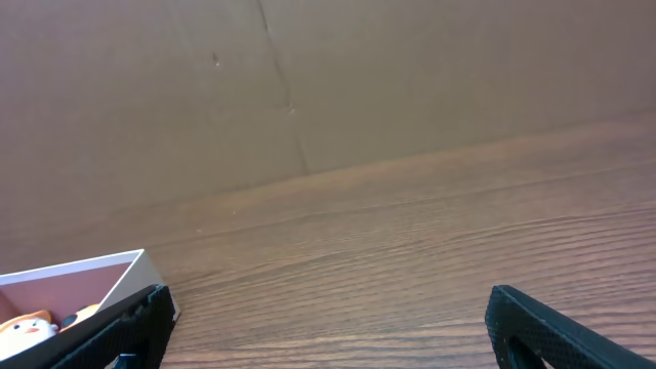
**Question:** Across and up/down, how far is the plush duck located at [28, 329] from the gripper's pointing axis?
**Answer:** Left 31.0 centimetres; down 21.0 centimetres

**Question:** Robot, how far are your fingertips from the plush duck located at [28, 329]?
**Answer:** Around 41.3 centimetres

